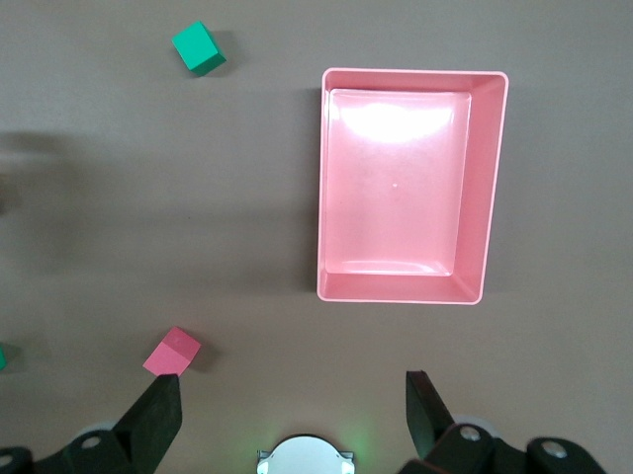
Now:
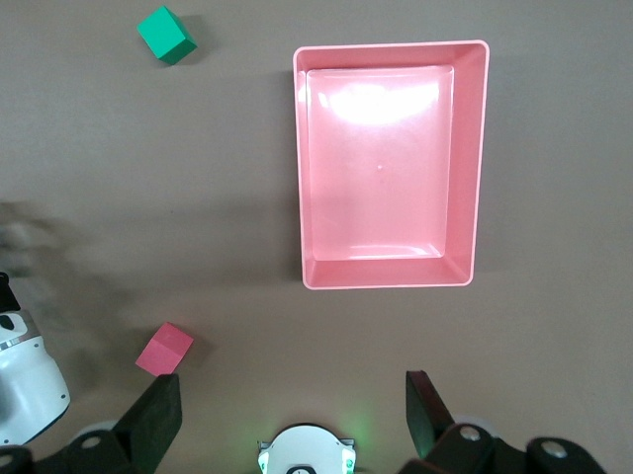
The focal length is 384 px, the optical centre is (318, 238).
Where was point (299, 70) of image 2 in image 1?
[326, 89]
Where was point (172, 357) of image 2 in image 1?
[180, 362]
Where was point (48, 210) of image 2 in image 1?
[67, 209]
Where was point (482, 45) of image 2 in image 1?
[501, 77]
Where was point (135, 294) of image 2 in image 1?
[147, 297]
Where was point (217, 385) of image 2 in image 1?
[220, 392]
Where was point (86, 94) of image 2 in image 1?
[115, 99]
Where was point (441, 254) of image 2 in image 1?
[450, 273]
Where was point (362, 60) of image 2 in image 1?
[385, 83]
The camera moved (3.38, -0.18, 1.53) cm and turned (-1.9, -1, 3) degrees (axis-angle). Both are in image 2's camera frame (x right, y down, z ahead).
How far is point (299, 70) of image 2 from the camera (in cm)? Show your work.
Same point in image 1: (326, 89)
Lens distortion: small
Without the rotation = (326, 89) rotated by (1.9, 1, -3) degrees = (325, 74)
Shift in x = 325 - 299 = 26 px
Pixels from centre = 325 - 318 = 7 px
Depth = (focal length * move right - pixels from centre * move ahead) / shift = (384 * 3.38 - 7 * 1.53) / 26 = (1297.92 - 10.71) / 26 = 1287.21 / 26 = 49.5 cm
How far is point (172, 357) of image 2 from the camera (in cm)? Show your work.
Same point in image 1: (180, 362)
Lens distortion: small
Without the rotation = (180, 362) rotated by (1.9, 1, -3) degrees = (195, 354)
Shift in x = 195 - 172 = 23 px
Pixels from centre = 195 - 318 = -123 px
Depth = (focal length * move right - pixels from centre * move ahead) / shift = (384 * 3.38 - (-123) * 1.53) / 23 = (1297.92 - (-188.19)) / 23 = 1486.11 / 23 = 64.6 cm
